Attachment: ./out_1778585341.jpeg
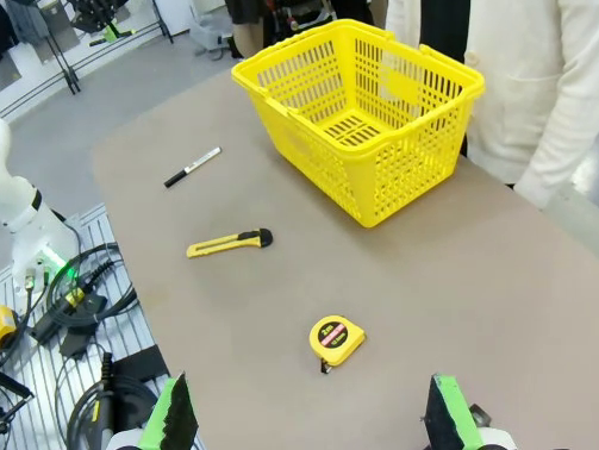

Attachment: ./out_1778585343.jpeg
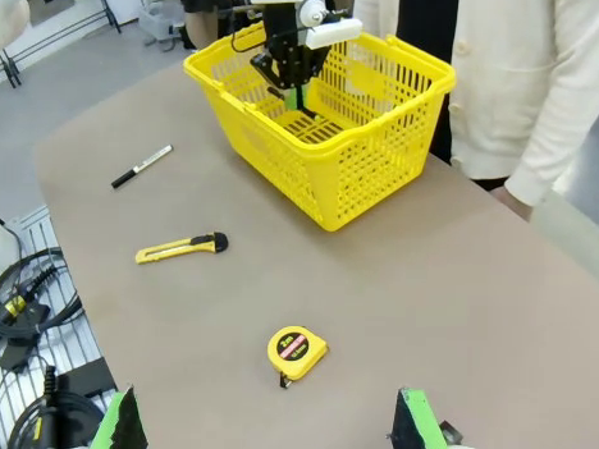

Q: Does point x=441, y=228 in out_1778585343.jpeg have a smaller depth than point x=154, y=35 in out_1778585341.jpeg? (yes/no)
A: yes
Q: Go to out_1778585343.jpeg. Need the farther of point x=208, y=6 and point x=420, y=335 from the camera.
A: point x=208, y=6
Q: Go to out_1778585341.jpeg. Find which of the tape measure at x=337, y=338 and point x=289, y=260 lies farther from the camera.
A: point x=289, y=260
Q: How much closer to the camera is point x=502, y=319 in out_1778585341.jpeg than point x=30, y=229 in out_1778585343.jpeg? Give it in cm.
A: 47.1 centimeters
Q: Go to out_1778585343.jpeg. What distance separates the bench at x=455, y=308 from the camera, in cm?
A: 55.8 centimeters
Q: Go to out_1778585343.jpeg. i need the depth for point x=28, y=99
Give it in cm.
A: 315.2 centimeters
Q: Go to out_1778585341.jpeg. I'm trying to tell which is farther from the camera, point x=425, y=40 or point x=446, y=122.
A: point x=425, y=40
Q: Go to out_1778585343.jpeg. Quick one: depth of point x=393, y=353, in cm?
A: 52.9 centimeters
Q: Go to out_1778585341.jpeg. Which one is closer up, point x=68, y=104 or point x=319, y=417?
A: point x=319, y=417
